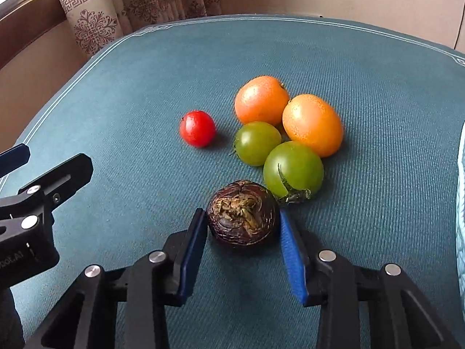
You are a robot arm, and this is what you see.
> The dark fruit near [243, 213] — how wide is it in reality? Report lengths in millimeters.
38
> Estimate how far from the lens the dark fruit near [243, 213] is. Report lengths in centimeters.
10.6
